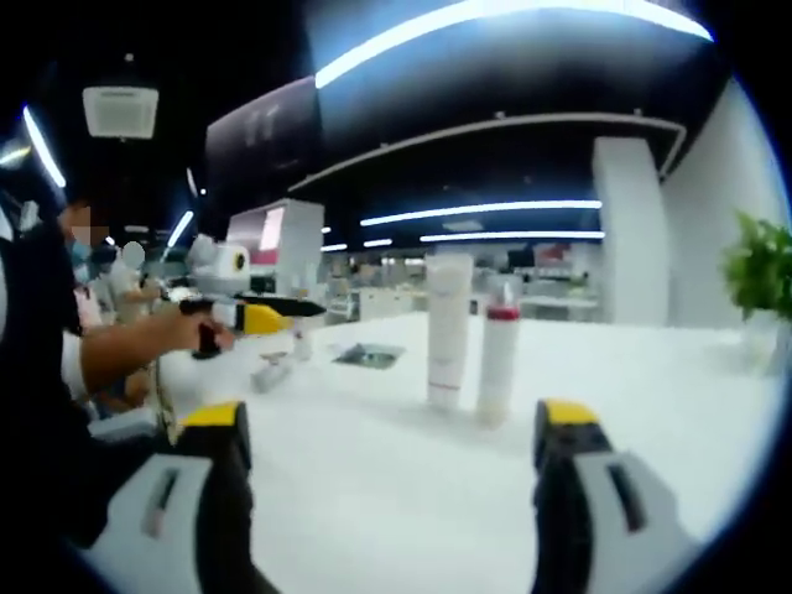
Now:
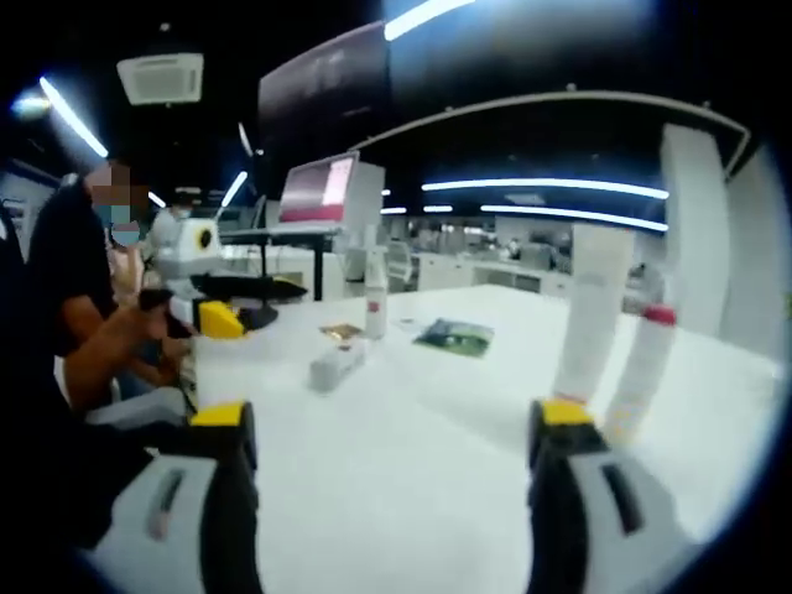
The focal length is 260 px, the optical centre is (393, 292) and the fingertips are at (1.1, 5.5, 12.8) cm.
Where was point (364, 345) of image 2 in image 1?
[290, 363]
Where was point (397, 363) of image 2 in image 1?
[320, 378]
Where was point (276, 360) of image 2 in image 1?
[226, 380]
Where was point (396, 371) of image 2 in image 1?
[319, 384]
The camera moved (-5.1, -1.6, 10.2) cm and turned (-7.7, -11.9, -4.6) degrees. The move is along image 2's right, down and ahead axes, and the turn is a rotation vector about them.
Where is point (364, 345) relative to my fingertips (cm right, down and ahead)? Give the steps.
In image 1: (290, 363)
Lens distortion: too large to triangulate
Depth ≈ 31.6 cm
Right of the camera ≈ -3.6 cm
Down from the camera ≈ 6.7 cm
From the fingertips = (right, down, depth) - fingertips = (-3.6, 6.7, 31.6) - (1.1, 5.5, 12.8) = (-4.7, 1.2, 18.8) cm
Would the fingertips close on that exact spot? no
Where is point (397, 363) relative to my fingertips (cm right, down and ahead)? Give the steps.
In image 1: (320, 378)
Lens distortion: too large to triangulate
Depth ≈ 32.9 cm
Right of the camera ≈ 0.6 cm
Down from the camera ≈ 9.2 cm
From the fingertips = (right, down, depth) - fingertips = (0.6, 9.2, 32.9) - (1.1, 5.5, 12.8) = (-0.5, 3.7, 20.1) cm
Would the fingertips close on that exact spot? no
